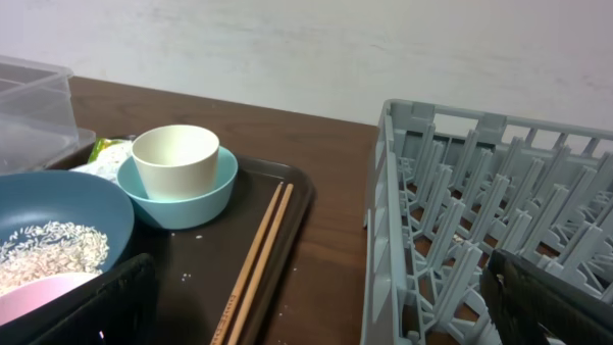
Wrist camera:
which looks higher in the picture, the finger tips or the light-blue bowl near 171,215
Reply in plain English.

The light-blue bowl near 171,215 is higher in the picture.

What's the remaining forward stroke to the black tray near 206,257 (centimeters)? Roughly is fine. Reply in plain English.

The approach depth from the fingertips to the black tray near 206,257 is about 17 centimeters.

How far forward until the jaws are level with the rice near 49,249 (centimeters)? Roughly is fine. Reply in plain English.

The along-axis distance from the fingertips to the rice near 49,249 works out to 15 centimeters.

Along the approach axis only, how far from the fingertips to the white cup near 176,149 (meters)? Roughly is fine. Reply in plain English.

To be level with the white cup near 176,149, the gripper must still advance 0.23 meters.

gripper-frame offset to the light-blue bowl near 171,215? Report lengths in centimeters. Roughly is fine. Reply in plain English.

The hand-frame displacement from the fingertips to the light-blue bowl near 171,215 is 13 centimeters left, 10 centimeters down and 18 centimeters forward.

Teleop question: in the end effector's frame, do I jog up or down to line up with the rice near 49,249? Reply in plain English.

In the gripper's own frame, pointing straight at the rice near 49,249 requires the gripper to move down.

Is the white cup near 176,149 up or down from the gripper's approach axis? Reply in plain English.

For pointing at the white cup near 176,149, the required vertical shift in gripper coordinates is down.

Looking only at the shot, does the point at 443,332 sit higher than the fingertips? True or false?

False.

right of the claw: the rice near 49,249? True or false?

False

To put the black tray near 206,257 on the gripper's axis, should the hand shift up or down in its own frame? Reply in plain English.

In the gripper's frame, pointing straight at the black tray near 206,257 requires the gripper to move down.

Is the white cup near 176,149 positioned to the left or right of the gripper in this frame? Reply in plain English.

Relative to my fingers, the white cup near 176,149 is on my left.

